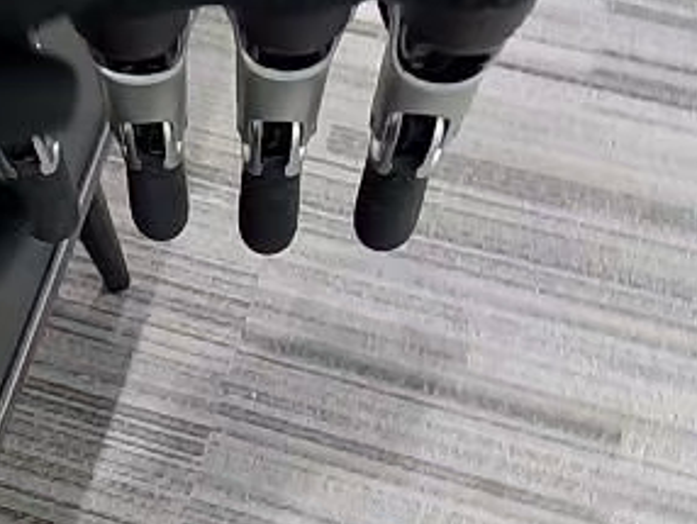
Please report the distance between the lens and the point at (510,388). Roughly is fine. Roughly 66 cm
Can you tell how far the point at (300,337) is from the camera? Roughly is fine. Roughly 66 cm
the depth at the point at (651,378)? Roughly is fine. Roughly 68 cm
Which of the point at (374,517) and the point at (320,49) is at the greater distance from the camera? The point at (374,517)
